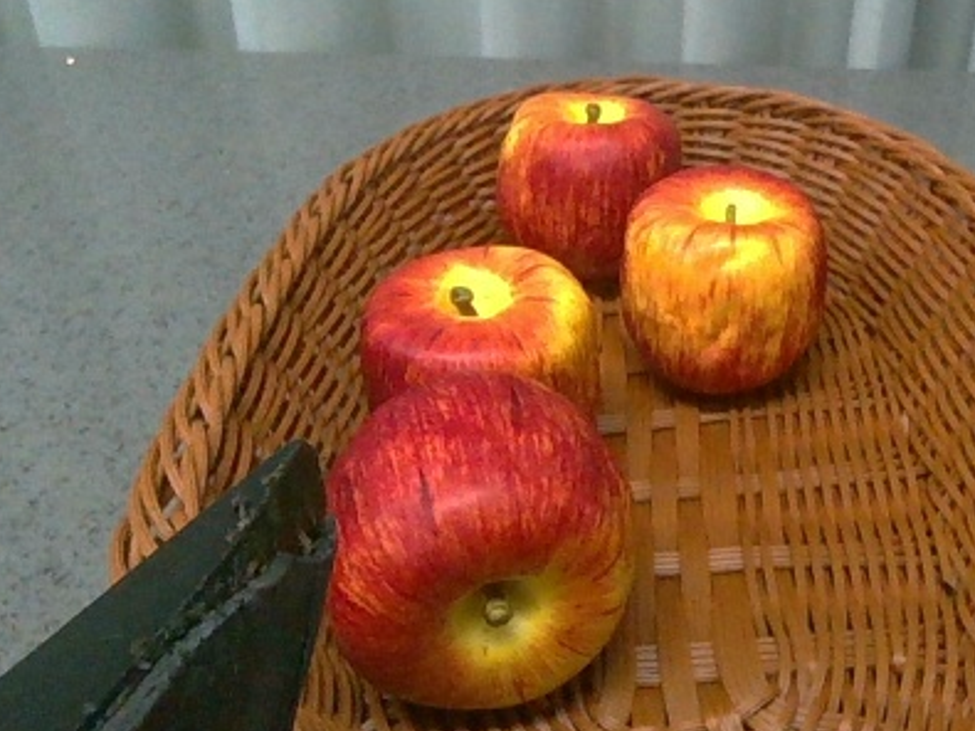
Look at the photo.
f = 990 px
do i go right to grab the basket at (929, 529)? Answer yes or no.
Yes.
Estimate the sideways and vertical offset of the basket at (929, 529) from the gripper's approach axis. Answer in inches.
Right: 3.0 in / down: 5.5 in.
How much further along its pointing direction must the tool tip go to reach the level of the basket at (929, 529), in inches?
4.8 in.
